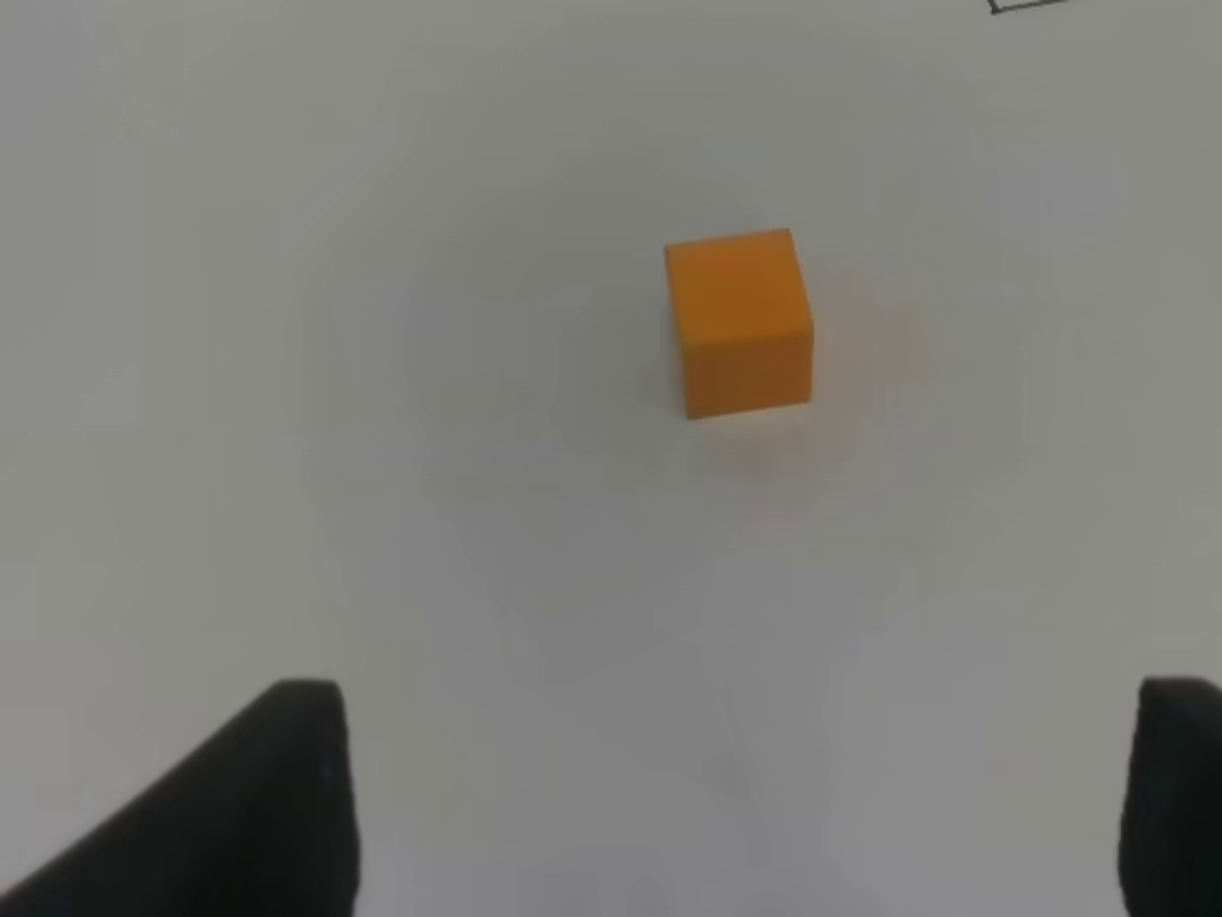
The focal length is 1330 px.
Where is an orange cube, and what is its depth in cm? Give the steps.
Position in the image: (742, 321)
Edge pixels: (730, 238), (755, 409)
Size in the image = √((755 − 730)² + (409 − 238)²) = 173 px
True size ≈ 5.1 cm
Depth = focal length × true size ÷ size in the image = 1330 × 5.1 ÷ 173 = 39.2 cm
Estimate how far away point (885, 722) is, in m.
0.342
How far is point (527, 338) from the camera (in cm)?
42.0
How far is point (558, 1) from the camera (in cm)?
52.2
